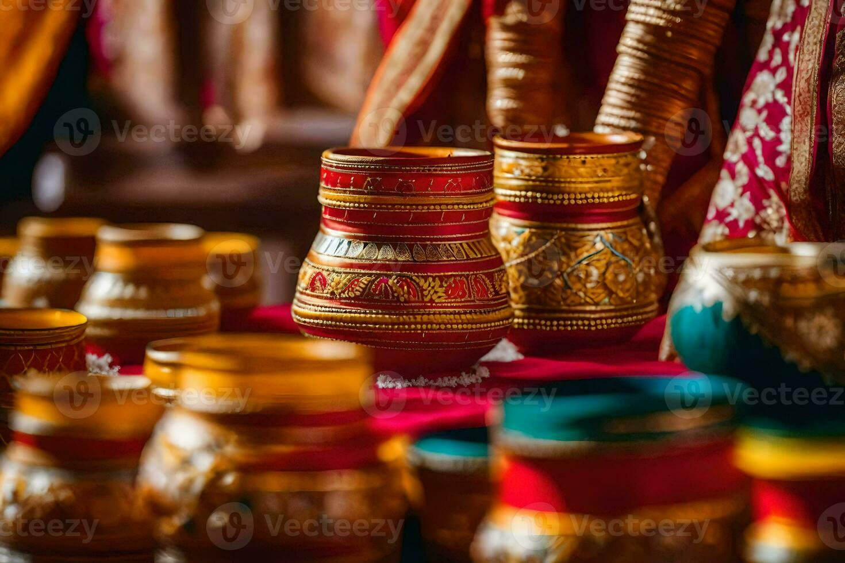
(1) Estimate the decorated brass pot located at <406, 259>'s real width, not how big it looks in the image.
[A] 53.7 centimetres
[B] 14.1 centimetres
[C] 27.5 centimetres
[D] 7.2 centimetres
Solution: [B] 14.1 centimetres
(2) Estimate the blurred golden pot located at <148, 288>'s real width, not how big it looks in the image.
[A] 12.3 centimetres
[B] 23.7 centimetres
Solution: [A] 12.3 centimetres
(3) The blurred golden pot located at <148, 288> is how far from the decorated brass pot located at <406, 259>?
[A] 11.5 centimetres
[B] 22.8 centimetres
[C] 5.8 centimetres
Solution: [B] 22.8 centimetres
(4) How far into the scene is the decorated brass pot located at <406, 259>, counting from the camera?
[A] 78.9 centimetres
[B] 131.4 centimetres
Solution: [B] 131.4 centimetres
